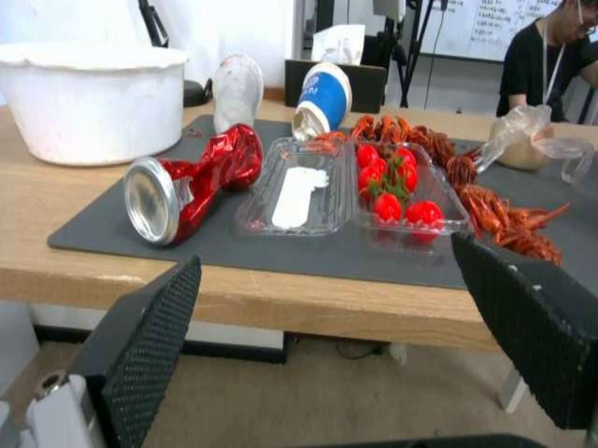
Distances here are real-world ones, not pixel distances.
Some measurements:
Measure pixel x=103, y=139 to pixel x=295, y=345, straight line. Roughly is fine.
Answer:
approximately 99 centimetres
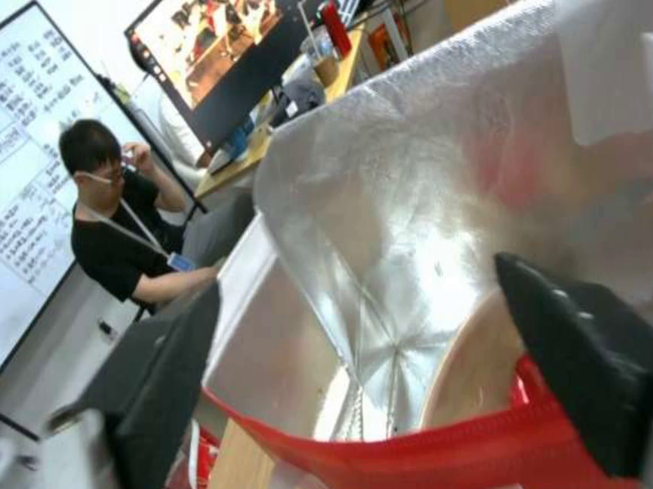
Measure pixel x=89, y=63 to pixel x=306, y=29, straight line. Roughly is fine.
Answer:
approximately 184 centimetres
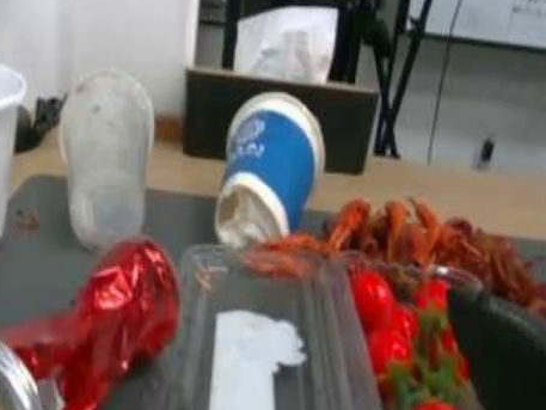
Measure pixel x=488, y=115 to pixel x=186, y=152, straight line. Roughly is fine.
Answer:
approximately 249 centimetres
